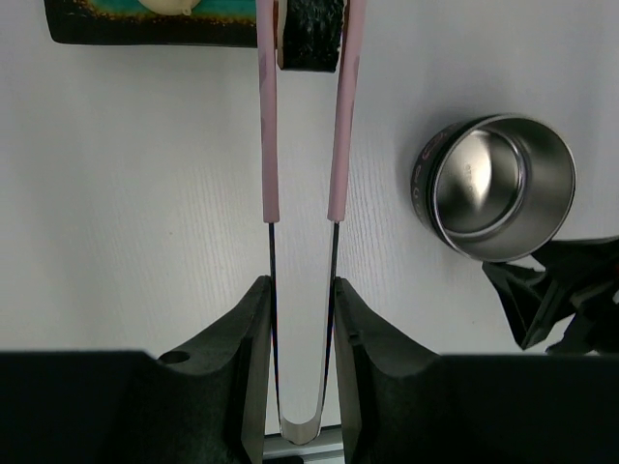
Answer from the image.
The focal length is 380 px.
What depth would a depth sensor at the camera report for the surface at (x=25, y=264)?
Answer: 346 millimeters
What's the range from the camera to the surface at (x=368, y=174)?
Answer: 348 millimeters
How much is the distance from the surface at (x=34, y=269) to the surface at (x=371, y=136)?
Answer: 335 millimeters
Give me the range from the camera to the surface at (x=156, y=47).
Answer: 308 millimeters
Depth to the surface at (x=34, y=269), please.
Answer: 347 millimeters
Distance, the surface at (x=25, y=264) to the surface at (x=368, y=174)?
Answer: 328 millimeters
